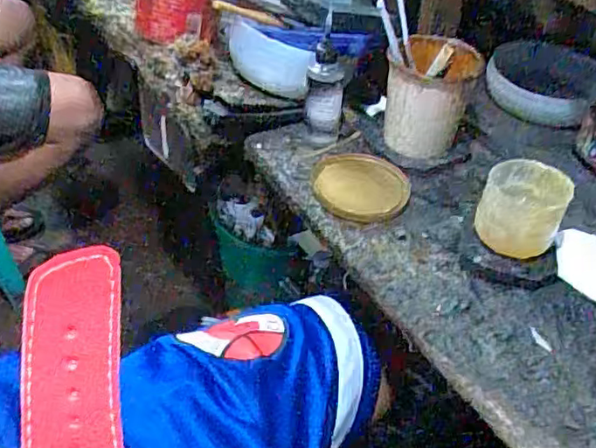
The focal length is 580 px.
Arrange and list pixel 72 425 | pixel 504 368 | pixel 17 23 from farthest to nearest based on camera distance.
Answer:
pixel 17 23, pixel 504 368, pixel 72 425

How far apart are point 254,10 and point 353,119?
170mm

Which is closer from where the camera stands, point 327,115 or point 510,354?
point 510,354

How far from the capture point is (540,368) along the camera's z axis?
0.43 m

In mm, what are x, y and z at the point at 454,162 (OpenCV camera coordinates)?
(168, -66, 620)

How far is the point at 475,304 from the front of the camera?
47.5 cm

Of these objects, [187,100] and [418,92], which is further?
[187,100]

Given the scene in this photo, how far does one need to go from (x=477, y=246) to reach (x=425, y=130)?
150mm

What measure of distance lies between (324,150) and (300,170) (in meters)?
0.04

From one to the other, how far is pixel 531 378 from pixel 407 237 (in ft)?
0.54

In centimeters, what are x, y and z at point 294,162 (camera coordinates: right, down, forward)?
(-0.3, -6.5, 61.5)

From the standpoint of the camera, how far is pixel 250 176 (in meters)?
0.65

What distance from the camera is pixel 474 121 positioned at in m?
0.66

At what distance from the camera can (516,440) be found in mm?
409

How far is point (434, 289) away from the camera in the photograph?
486 millimetres

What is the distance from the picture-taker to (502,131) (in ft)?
2.14

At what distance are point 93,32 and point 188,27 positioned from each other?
0.23 metres

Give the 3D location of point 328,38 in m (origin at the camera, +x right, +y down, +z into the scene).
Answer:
(0.030, -0.185, 0.579)

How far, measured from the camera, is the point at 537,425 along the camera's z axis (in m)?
0.41

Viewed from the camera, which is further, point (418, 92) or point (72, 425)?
point (418, 92)

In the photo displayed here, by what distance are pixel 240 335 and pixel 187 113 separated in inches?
10.18

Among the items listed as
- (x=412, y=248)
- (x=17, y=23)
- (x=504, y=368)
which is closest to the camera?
(x=504, y=368)

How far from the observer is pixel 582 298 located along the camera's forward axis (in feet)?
1.59
